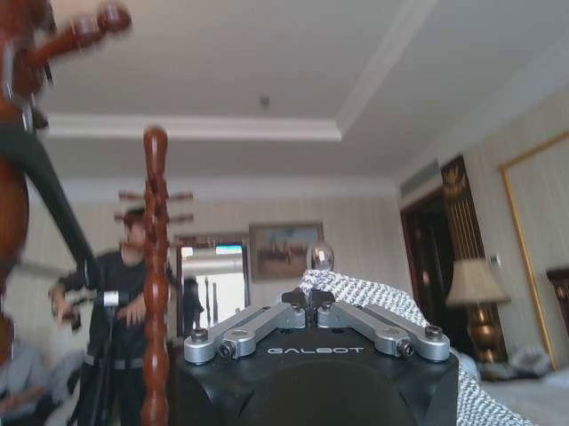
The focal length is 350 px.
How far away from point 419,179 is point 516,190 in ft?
4.099

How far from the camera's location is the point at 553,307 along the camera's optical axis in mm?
2241

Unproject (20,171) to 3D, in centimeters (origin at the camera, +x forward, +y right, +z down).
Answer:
(33.3, -25.6, -4.5)

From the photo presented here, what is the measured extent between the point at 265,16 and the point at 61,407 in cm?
310.0

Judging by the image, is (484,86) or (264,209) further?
(264,209)

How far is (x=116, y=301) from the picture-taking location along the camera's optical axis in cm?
184.7

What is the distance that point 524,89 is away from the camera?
94.07 inches

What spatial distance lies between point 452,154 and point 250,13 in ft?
7.183

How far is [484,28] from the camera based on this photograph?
1956mm

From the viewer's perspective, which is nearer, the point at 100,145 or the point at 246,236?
the point at 100,145

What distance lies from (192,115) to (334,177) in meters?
1.867

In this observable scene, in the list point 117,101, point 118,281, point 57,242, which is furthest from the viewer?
point 57,242

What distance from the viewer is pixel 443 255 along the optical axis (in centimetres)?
384.0

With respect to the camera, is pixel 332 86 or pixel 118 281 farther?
pixel 332 86

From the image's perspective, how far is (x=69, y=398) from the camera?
269.0 centimetres

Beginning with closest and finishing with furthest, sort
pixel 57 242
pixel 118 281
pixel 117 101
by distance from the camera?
pixel 118 281 → pixel 117 101 → pixel 57 242

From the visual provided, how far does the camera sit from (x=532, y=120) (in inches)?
92.84

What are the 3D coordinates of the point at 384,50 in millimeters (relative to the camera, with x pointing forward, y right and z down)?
(2185, 612, -1055)

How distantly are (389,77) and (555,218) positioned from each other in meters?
1.395

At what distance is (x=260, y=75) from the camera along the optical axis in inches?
93.72

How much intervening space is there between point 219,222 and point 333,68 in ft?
6.543

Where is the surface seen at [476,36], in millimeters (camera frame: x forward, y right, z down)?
(2014, 1095, -1052)

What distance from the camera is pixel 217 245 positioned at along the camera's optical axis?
359.4 cm
